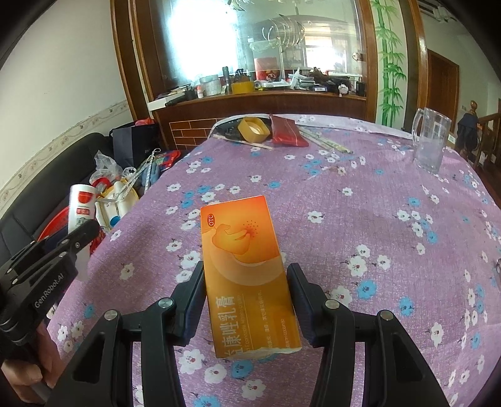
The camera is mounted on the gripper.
(1) depth check: moving the orange medicine box located at <253, 318> to the red pouch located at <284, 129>, does it go closer to the camera or farther from it?
Solution: farther
(2) Assess: is the orange medicine box located at <253, 318> too wide for a finger spread of 20mm?
Solution: yes
(3) On screen, must the red pouch move down or up to reach the orange medicine box located at <253, 318>?
Solution: down
